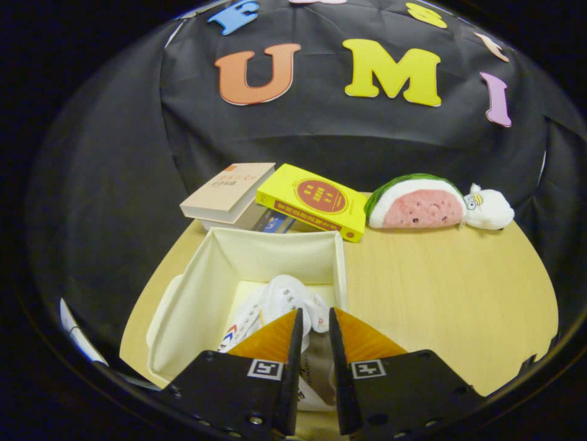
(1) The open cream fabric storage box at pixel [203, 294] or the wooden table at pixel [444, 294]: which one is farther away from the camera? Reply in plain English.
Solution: In terms of distance to the camera, between the open cream fabric storage box at pixel [203, 294] and the wooden table at pixel [444, 294] the larger belongs to the wooden table.
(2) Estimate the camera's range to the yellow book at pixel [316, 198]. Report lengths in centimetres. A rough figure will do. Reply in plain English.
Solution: From the lens, the yellow book at pixel [316, 198] is about 47 cm away.
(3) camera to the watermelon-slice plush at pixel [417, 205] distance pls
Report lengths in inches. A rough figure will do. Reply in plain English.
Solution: In this image, the depth of the watermelon-slice plush at pixel [417, 205] is roughly 16 in.
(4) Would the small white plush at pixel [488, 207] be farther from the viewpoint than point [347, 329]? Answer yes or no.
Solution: yes
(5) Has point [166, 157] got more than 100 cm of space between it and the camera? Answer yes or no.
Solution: no
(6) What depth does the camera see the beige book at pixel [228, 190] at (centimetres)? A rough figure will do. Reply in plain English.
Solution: The depth of the beige book at pixel [228, 190] is 47 cm.
